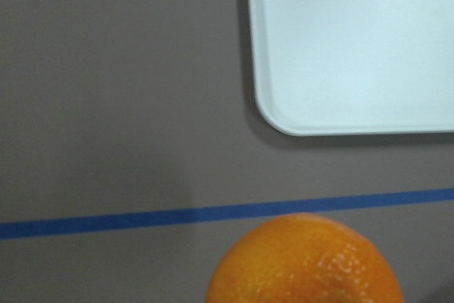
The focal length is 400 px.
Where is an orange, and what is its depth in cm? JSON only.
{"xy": [303, 283], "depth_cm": 12.4}
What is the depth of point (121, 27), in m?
0.296
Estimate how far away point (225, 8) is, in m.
0.323
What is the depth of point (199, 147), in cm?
28.3
